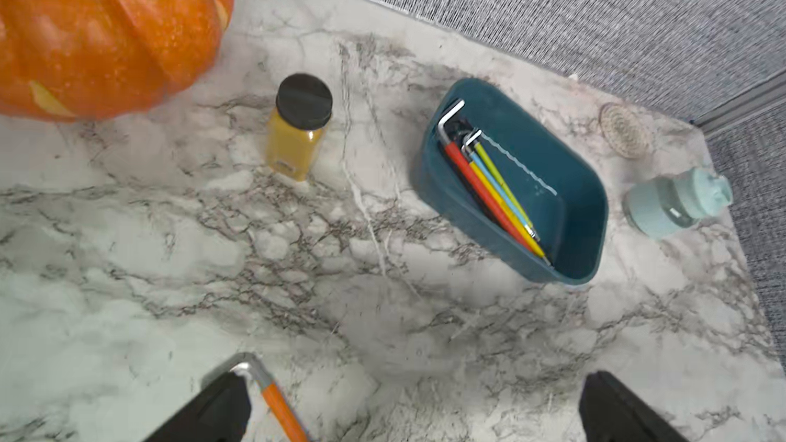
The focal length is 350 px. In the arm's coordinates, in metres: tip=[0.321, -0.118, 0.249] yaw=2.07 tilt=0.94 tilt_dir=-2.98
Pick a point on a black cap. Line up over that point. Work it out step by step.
Black cap: at (304, 99)
Going straight down, the gripper lands at: (292, 358)
Offset right in the image ≈ -0.024 m (measured parallel to the ground, though from here the point appears right of the landing spot)
Offset up in the image ≈ 0.176 m
Image right, in the arm's axes = (cos(yaw), sin(yaw)) = (cos(2.07), sin(2.07)) = (-0.479, 0.878)
Image up, in the arm's axes = (-sin(yaw), cos(yaw)) = (-0.878, -0.479)
Move = offset right × image right + offset up × image up = -0.024 × (-0.479, 0.878) + 0.176 × (-0.878, -0.479) = (-0.143, -0.105) m
Target = tip + move = (0.321, -0.118) + (-0.143, -0.105) = (0.178, -0.223) m
Length of the move = √((-0.143)² + (-0.105)²) = 0.177 m
Lined up before the move (within 0.02 m)? 0.177 ≥ 0.02, so no
